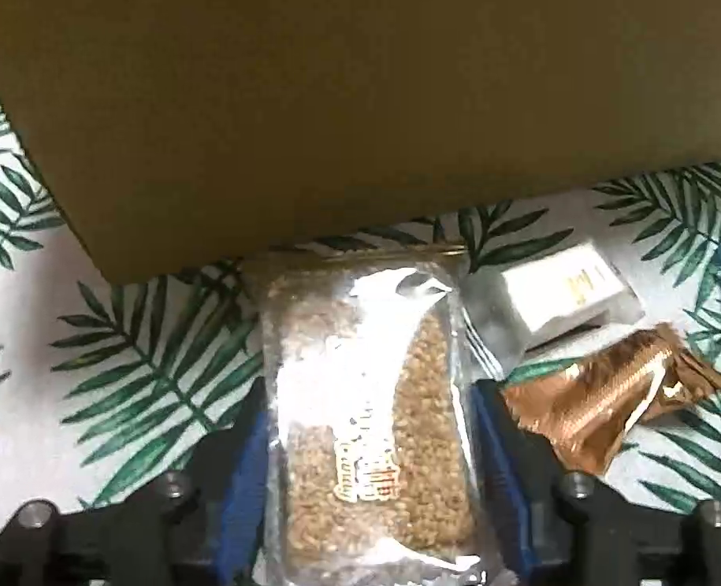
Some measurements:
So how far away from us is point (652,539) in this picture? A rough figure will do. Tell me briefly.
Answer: I'd say 7 centimetres.
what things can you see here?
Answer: there's a clear packet of brown grainy stuff, a silver and white packet, a shiny copper wrapper, a big brown cardboard-like object and the gripper's jaws.
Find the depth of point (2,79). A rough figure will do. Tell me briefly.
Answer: 8 centimetres from the camera.
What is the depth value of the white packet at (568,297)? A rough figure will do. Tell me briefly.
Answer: 13 centimetres, roughly.
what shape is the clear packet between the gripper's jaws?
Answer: it's roughly rectangular.
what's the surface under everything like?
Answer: it's a white cloth-like surface printed with green palm leaves.
